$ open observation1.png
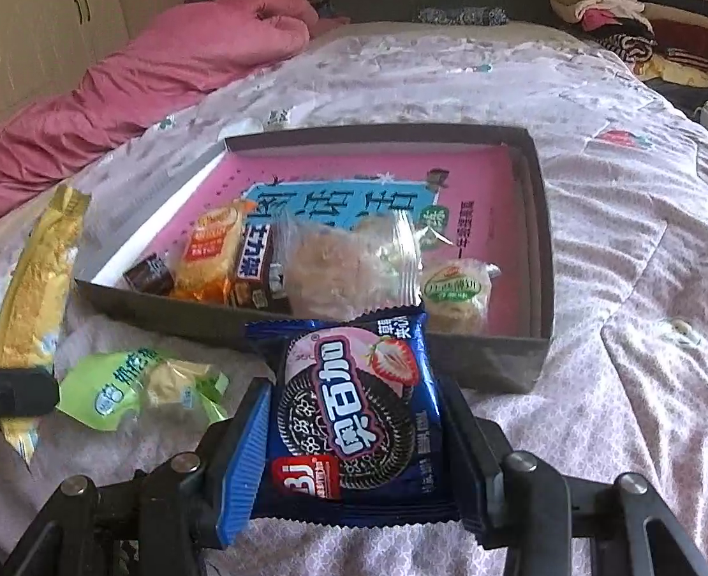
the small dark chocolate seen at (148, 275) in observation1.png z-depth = 9 inches.
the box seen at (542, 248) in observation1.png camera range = 7 inches.
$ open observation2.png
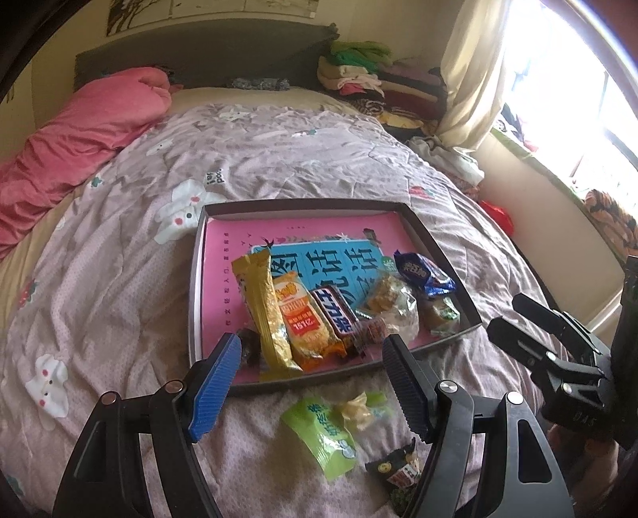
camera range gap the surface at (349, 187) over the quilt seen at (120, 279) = 9 inches.
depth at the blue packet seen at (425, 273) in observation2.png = 10 inches.
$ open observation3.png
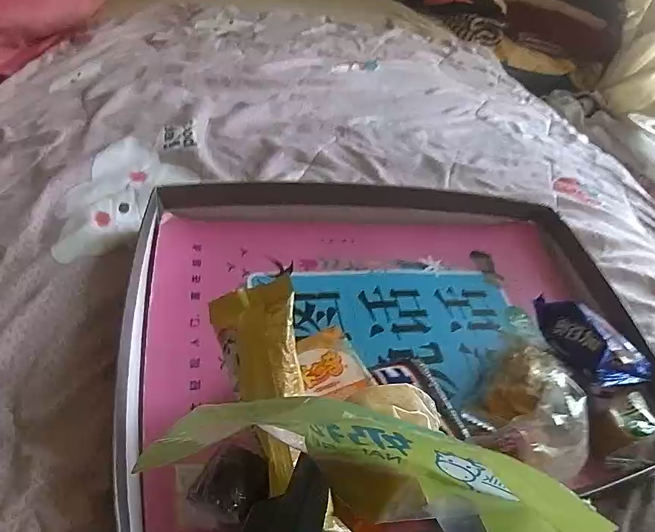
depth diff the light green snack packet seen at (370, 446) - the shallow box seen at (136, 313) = -5 inches.
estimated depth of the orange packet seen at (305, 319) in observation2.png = 8 inches.
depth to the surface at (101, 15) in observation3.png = 29 inches.
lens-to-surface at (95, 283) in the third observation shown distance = 10 inches.
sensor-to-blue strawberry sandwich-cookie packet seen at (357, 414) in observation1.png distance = 4 inches.
